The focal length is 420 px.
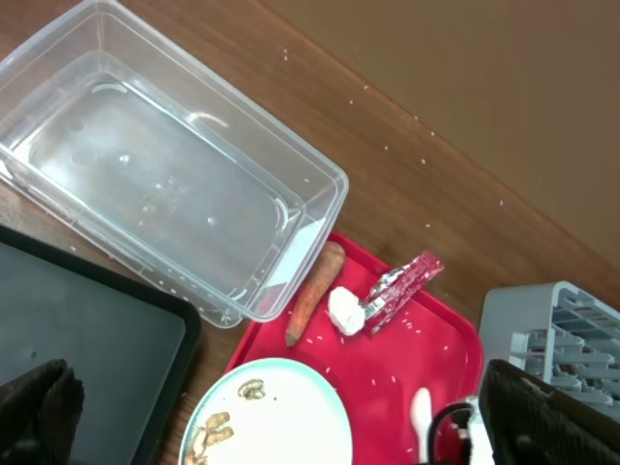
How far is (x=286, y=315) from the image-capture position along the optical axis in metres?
0.479

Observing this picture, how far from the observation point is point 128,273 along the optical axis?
1.392ft

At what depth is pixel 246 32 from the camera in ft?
1.909

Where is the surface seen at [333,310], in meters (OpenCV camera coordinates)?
(0.027, 0.090, 0.485)

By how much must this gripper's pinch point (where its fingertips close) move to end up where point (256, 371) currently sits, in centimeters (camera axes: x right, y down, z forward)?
(-4.9, 11.0, 33.8)

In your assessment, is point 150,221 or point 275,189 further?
point 275,189

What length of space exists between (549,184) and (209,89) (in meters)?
0.532

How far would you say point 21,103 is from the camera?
0.414m

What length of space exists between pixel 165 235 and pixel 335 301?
20.5 centimetres

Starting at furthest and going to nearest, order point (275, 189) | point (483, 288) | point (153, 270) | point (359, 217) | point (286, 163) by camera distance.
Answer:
point (483, 288)
point (359, 217)
point (275, 189)
point (286, 163)
point (153, 270)

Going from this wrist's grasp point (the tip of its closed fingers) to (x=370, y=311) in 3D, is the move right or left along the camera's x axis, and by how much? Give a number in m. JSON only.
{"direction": "right", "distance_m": 0.079}

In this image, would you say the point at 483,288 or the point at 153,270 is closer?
the point at 153,270

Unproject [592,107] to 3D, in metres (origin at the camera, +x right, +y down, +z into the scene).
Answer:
(0.352, -0.156, 0.545)

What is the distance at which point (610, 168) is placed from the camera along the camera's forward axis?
1.982ft

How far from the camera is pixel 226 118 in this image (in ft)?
1.508

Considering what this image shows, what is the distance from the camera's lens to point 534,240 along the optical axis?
0.692 metres

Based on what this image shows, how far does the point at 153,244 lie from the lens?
0.445 meters

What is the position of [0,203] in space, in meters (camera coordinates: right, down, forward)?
(-0.307, -0.029, 0.394)

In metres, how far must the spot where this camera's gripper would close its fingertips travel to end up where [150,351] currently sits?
0.360

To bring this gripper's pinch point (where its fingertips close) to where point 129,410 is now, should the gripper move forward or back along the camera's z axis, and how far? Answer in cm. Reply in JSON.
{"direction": "forward", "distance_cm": 29.2}

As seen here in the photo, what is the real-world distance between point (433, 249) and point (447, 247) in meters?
0.026

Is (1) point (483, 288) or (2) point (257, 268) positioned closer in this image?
(2) point (257, 268)

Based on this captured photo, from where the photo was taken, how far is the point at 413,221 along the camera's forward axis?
602mm

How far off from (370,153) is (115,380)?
0.431 meters

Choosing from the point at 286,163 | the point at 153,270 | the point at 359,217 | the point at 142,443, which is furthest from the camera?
the point at 359,217

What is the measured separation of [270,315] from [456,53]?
42.3 cm

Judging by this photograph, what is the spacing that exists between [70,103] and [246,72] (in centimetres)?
22.4
